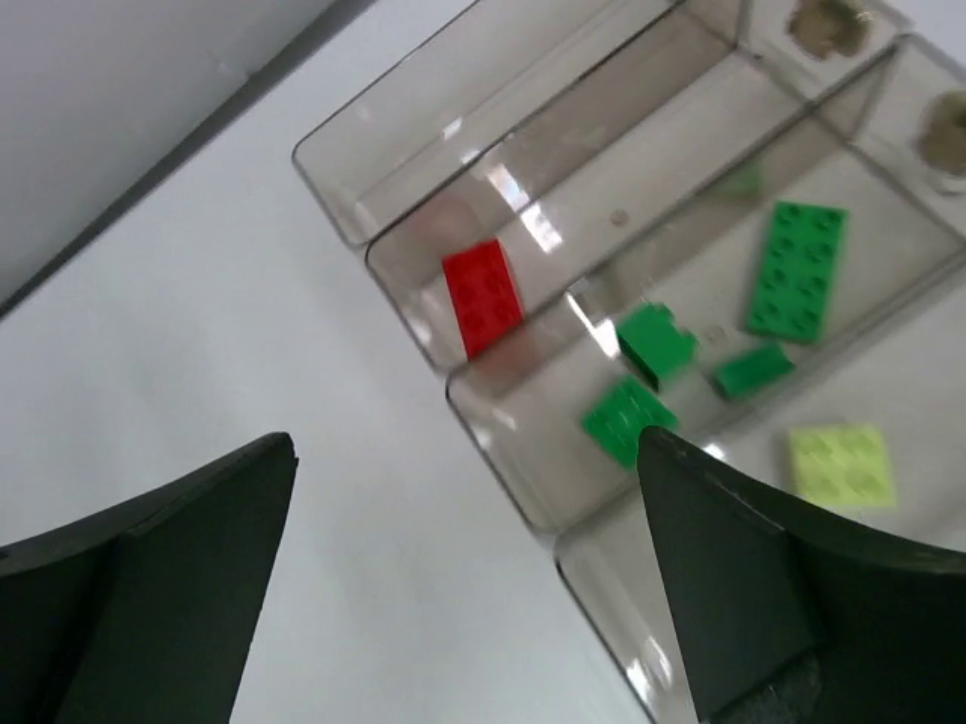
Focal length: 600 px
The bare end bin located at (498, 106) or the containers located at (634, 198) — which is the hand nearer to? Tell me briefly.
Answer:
Looks like the containers.
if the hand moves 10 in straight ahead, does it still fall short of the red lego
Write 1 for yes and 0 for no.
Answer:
0
